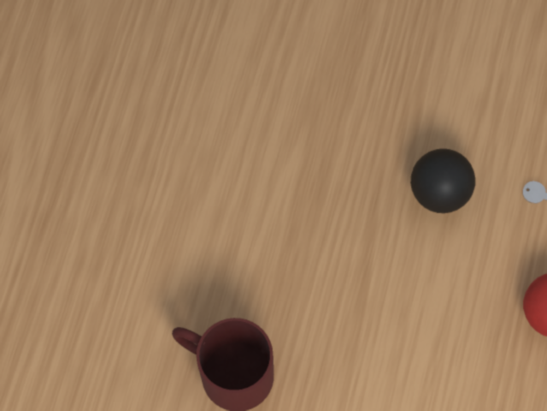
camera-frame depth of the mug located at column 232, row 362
About 5 ft from the camera.
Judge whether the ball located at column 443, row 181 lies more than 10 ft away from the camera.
no
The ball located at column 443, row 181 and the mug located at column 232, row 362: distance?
Straight line: 1 ft.
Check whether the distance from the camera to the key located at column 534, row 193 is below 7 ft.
yes
